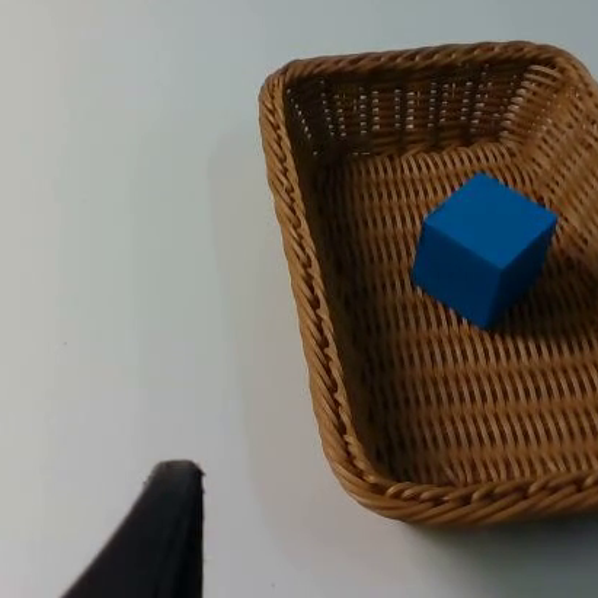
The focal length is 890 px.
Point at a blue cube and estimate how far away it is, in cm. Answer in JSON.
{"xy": [483, 249], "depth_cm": 44.5}
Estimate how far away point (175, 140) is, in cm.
59.9
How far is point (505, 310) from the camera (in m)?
0.481
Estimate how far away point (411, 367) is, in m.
0.464
